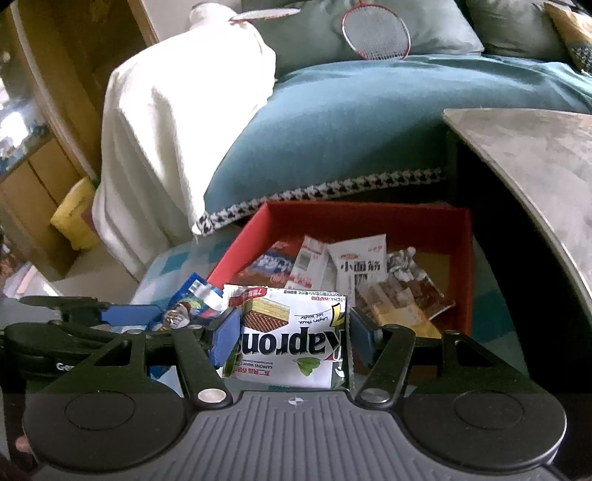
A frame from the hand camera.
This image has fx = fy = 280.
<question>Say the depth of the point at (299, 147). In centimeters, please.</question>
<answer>About 36.0cm.</answer>
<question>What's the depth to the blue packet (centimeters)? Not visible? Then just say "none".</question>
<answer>About 21.5cm.</answer>
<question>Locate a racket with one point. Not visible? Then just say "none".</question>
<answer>(376, 33)</answer>
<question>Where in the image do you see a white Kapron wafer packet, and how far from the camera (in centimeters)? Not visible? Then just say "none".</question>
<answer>(292, 333), 13.6cm</answer>
